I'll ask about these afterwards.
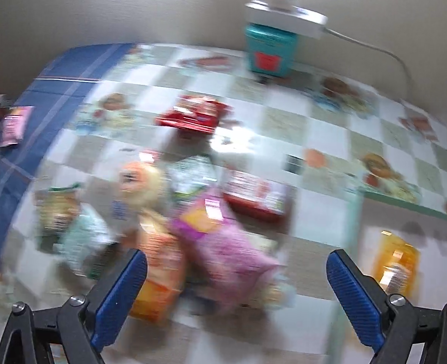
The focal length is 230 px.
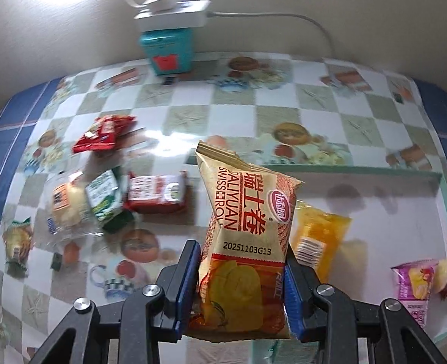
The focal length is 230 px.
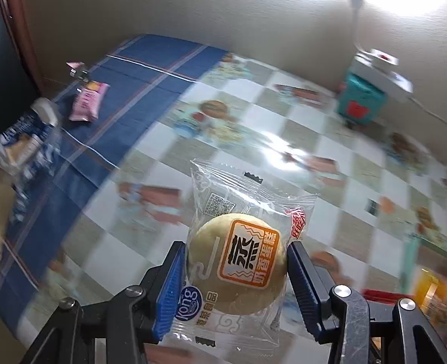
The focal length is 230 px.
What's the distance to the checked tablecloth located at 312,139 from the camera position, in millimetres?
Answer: 363
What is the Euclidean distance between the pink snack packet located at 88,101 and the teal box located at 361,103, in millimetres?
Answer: 485
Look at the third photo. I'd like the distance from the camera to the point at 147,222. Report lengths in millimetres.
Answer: 277
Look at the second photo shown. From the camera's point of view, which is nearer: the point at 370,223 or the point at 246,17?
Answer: point at 370,223
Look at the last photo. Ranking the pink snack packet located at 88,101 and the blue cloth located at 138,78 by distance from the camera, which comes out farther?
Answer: blue cloth
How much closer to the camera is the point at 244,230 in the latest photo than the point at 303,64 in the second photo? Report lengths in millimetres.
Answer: 262
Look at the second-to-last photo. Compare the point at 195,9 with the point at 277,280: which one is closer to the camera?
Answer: point at 277,280
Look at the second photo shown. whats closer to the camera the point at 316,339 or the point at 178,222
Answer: point at 316,339
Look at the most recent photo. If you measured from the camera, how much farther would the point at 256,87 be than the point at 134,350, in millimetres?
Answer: 373
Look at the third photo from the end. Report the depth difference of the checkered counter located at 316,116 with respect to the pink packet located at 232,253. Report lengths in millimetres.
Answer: 145
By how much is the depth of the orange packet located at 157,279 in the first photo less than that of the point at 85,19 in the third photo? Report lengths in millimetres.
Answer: 369
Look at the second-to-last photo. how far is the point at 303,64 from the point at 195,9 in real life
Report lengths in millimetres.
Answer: 212
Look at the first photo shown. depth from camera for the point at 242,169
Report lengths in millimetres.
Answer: 280
